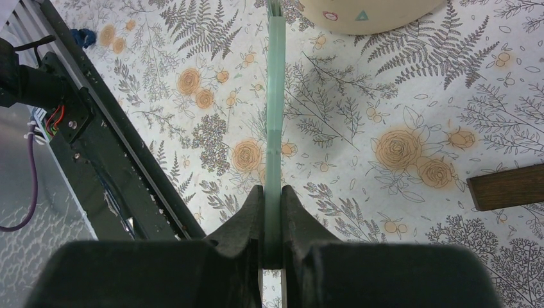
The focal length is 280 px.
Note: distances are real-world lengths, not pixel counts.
Operator: distance from the spot at (291, 17) to the spot at (335, 109)?
Robot: 0.135 m.
Operator: From the camera, how far is the spot at (399, 219)?
Robot: 0.270 m.
Operator: Looking at this photo, is the green brush at (274, 96) or the spot at (144, 270) farther from where the picture was taken?
Robot: The green brush at (274, 96).
Operator: Checking: how far is the spot at (505, 272) from my camera right now?
Robot: 0.234 m.
Operator: Looking from the camera, how much further away is the spot at (167, 196) than the spot at (335, 109)?
Robot: 0.081 m.
